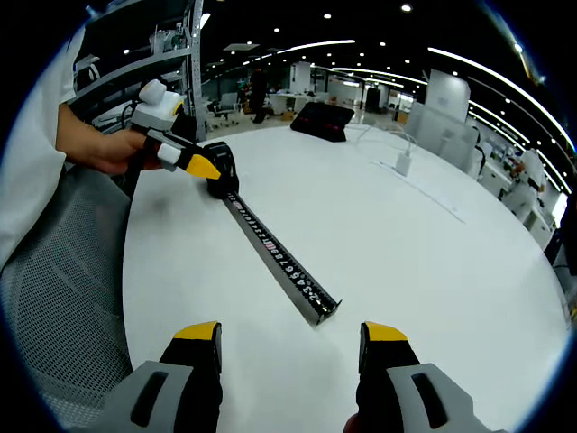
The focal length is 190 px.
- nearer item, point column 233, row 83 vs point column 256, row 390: point column 256, row 390
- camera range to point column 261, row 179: 356 mm
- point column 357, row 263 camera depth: 204 mm
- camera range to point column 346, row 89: 4425 mm
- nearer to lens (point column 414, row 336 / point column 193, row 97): point column 414, row 336
